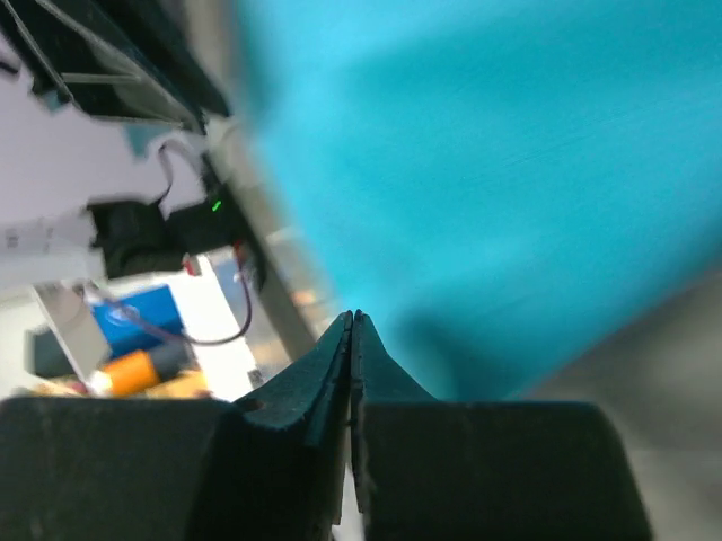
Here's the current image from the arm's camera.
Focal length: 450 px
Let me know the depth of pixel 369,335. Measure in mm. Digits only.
121
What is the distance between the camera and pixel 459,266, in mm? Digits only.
159
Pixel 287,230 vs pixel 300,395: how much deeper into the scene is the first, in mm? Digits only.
278
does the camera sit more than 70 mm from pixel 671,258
Yep.
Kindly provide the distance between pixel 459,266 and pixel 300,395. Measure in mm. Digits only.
93
